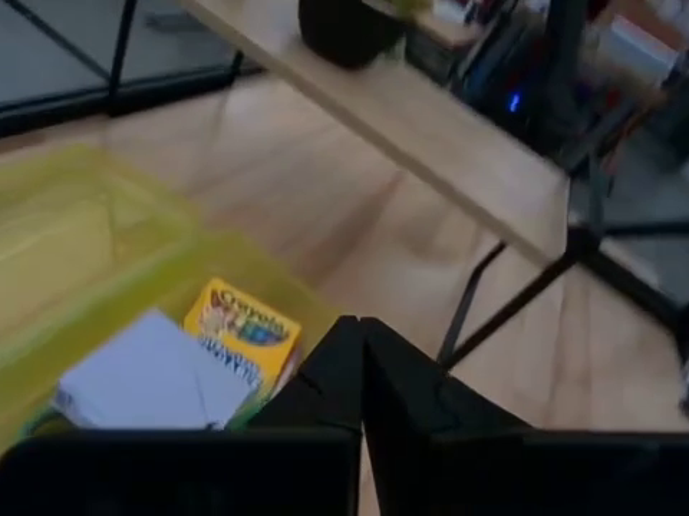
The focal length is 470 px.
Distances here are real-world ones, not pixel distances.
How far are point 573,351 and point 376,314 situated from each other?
263 mm

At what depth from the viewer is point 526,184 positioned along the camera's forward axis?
0.409 meters

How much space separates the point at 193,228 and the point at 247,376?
15.6 cm

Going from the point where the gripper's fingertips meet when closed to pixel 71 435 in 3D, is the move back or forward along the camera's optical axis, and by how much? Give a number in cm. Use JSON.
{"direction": "back", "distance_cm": 7.5}

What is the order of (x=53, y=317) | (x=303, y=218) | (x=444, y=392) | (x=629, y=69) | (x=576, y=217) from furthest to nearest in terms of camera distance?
(x=629, y=69) > (x=303, y=218) > (x=576, y=217) > (x=53, y=317) > (x=444, y=392)

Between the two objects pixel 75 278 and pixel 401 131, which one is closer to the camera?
pixel 75 278

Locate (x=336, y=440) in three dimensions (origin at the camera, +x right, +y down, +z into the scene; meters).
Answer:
(-0.001, 0.014, 0.035)

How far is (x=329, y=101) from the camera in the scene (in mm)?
343

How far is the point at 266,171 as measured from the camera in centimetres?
49.9

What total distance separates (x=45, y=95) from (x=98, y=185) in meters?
0.099

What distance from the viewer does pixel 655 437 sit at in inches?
1.48

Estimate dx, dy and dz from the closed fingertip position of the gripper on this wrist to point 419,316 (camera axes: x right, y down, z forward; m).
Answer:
(0.069, 0.037, 0.349)

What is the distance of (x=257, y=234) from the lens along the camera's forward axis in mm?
423

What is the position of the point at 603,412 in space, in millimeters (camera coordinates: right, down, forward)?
(268, 160, 492)

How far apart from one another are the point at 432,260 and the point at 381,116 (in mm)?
222

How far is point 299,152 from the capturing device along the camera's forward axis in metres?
0.558

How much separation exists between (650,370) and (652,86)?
6.323 feet

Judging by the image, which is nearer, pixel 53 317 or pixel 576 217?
pixel 53 317

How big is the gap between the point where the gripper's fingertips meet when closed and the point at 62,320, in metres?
0.230

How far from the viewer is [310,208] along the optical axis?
1.617 ft

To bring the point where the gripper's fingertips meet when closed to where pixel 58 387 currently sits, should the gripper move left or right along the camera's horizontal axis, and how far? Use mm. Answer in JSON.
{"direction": "left", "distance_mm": 144}

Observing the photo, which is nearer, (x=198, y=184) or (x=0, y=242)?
(x=0, y=242)

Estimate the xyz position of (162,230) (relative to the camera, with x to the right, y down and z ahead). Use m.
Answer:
(-0.146, -0.022, 0.365)

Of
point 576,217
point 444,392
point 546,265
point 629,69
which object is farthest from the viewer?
point 629,69

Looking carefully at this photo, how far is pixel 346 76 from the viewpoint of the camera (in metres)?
0.385

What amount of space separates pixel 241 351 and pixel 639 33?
2430 mm

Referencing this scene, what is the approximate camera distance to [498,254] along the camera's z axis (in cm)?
59.7
